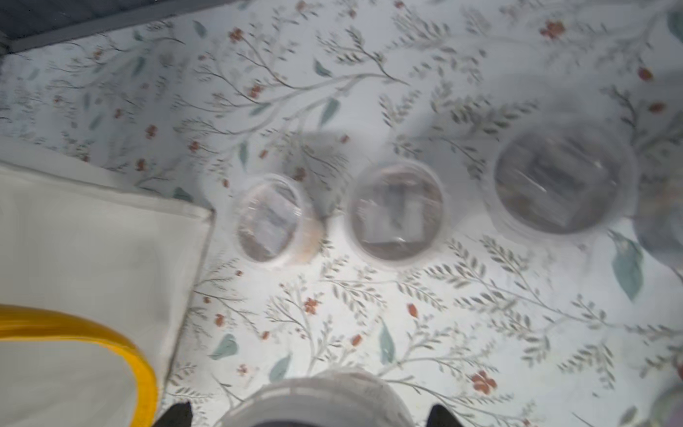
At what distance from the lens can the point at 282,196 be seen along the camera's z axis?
243 millimetres

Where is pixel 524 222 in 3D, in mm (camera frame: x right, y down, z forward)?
(100, 5, 191)

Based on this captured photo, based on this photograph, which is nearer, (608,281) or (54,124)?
(608,281)

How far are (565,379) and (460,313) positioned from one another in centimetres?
7.2

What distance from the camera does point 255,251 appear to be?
239 millimetres

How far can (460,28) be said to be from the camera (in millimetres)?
295

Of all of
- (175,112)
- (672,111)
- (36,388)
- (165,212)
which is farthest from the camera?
(175,112)

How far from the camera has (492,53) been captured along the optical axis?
282 millimetres

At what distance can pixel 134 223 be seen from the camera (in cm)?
26.3

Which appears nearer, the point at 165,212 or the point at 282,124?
the point at 165,212

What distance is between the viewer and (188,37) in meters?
0.396

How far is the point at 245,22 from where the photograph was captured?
37.4cm

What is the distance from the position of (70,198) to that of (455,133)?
0.942ft

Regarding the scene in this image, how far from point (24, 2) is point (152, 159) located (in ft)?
1.329

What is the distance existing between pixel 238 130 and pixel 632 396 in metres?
0.368

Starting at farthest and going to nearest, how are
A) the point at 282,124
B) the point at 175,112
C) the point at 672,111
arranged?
the point at 175,112 > the point at 282,124 > the point at 672,111

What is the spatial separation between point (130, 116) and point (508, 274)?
443mm

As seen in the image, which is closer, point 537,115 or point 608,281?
point 608,281

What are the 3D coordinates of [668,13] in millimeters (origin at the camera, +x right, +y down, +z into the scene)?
(217, -123, 250)

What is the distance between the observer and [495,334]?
0.783 feet

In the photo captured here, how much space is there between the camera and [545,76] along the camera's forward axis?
26.6 cm

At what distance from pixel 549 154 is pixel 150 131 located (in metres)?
0.399

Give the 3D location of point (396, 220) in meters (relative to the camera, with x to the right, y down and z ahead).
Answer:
(0.034, 0.005, 0.216)
